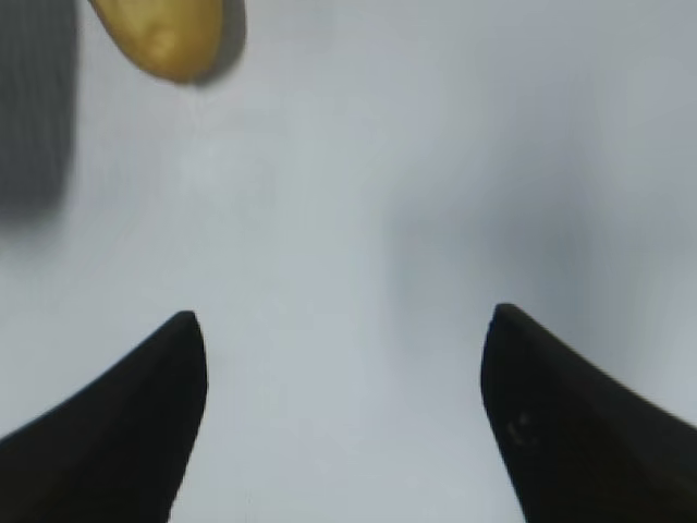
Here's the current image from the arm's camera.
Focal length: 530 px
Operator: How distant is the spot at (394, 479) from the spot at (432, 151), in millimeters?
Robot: ~212mm
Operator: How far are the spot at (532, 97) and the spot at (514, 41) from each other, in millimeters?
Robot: ~33mm
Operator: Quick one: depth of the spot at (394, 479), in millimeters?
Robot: ~351mm
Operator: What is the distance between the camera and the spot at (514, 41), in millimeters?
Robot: ~309mm
